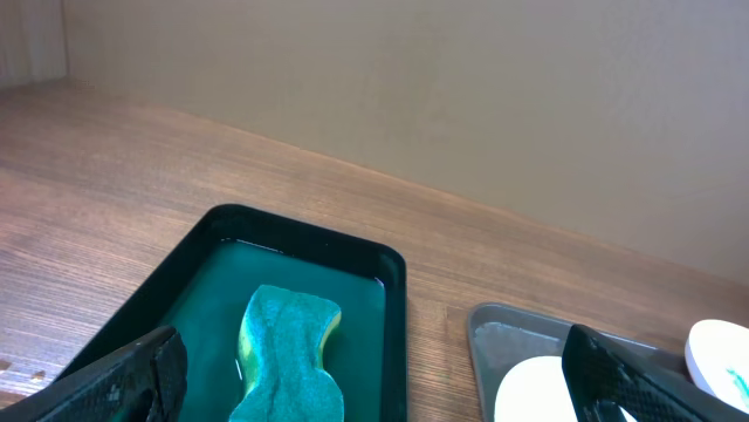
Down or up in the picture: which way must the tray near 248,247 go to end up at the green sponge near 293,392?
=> Down
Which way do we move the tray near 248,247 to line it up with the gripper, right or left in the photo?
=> Right
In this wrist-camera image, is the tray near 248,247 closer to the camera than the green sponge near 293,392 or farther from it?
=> Farther
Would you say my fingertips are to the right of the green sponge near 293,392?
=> Yes
